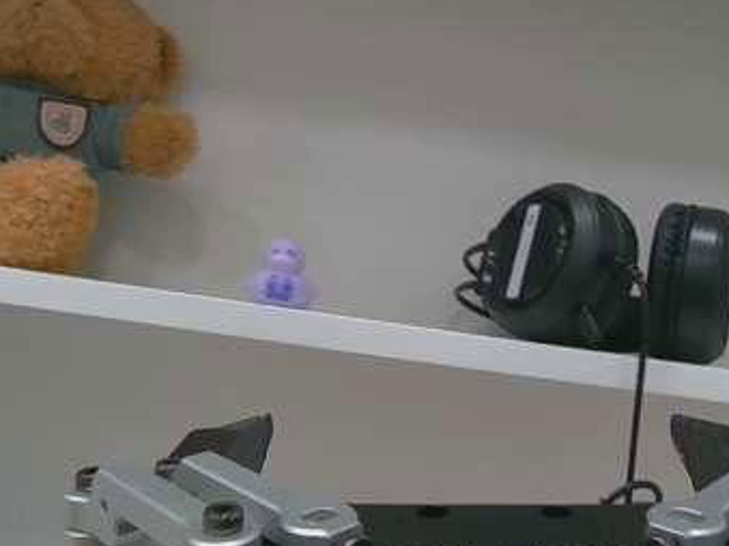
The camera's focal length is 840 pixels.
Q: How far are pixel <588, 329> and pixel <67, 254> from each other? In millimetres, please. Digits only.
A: 298
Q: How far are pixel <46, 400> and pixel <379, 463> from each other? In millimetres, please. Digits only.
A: 263
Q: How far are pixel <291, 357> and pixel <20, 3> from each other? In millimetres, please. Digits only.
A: 320
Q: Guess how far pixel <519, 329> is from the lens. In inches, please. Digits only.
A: 19.5
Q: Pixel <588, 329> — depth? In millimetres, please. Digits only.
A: 467
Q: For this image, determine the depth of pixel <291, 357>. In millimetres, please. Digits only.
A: 678
